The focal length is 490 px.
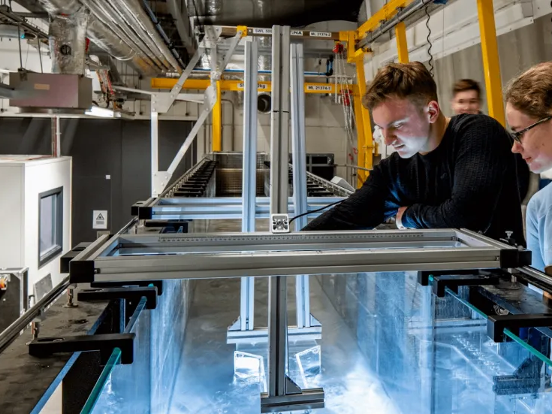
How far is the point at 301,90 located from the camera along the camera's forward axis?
6.08ft

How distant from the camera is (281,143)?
1.34m

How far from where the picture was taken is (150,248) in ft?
2.97

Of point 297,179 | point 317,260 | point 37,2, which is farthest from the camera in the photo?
point 37,2

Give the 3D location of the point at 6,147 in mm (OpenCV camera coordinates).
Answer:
(-3917, -862, 7241)

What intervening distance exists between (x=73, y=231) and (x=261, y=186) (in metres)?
4.37

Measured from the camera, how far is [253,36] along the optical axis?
2.34m

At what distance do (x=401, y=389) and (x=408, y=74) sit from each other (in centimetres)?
97

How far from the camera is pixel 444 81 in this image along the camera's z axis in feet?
13.2

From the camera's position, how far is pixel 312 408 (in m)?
1.00

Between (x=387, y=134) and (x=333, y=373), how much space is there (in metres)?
0.96

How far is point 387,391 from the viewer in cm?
161

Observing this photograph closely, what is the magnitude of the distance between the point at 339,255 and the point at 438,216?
54cm

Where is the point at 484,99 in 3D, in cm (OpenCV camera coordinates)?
(148, -76, 347)

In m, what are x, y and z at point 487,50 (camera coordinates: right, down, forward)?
(1.02, -0.75, 2.36)

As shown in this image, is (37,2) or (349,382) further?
(37,2)

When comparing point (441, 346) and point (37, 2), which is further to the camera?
point (37, 2)

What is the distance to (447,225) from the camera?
4.01 ft

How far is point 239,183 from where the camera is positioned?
174 inches

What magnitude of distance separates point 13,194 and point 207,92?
1.76 meters

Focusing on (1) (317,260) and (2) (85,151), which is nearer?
(1) (317,260)

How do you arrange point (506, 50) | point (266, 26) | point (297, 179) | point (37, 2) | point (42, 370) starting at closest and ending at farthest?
1. point (42, 370)
2. point (297, 179)
3. point (506, 50)
4. point (37, 2)
5. point (266, 26)

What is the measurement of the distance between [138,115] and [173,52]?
2504 millimetres
